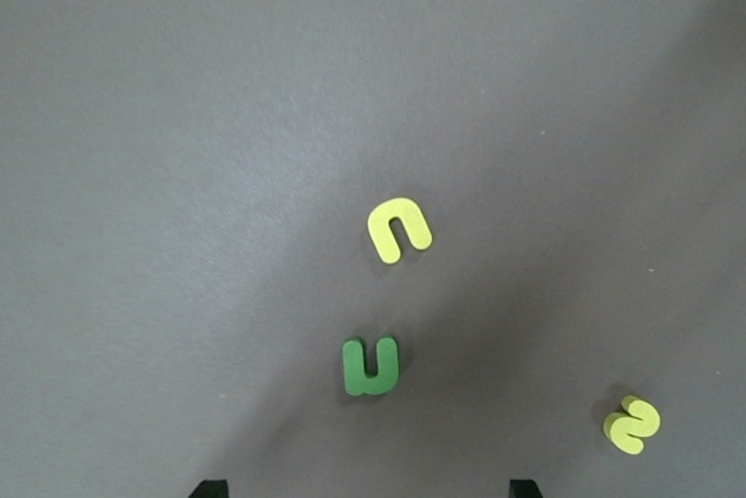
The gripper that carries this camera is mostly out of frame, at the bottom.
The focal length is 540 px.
how far forward must the claw go to be level with the yellow arch-shaped letter located at x=396, y=209
In cm, please. Reply in plain English.
Around 7 centimeters to go.
For alignment with the yellow arch-shaped letter located at x=396, y=209, how should the TCP move across and up or down in its own frame (cm)? Reply in plain English.
1 centimeter right and 9 centimeters up, then it's aligned.
